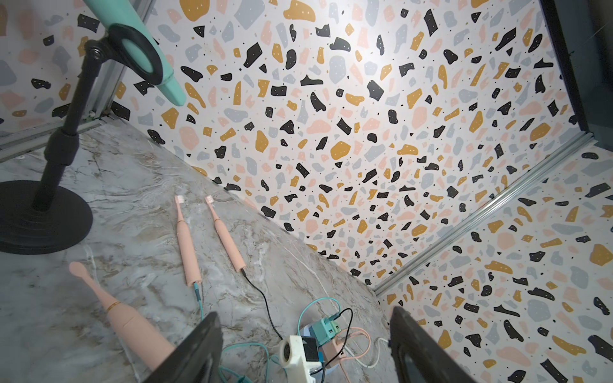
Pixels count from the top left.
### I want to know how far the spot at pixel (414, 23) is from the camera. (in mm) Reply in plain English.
The spot at pixel (414, 23) has a depth from the camera of 565 millimeters.

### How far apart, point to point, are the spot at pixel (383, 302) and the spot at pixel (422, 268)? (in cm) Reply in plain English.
In the real scene, the spot at pixel (383, 302) and the spot at pixel (422, 268) are separated by 23.0 centimeters, point to point.

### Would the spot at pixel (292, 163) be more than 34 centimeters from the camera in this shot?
Yes

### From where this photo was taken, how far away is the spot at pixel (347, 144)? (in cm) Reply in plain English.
In camera coordinates, the spot at pixel (347, 144) has a depth of 69.9 centimeters.

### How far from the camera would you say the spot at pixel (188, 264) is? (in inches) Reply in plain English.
The spot at pixel (188, 264) is at a depth of 15.9 inches.

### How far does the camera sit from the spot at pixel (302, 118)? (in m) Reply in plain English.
The estimated depth of the spot at pixel (302, 118) from the camera is 0.642 meters.

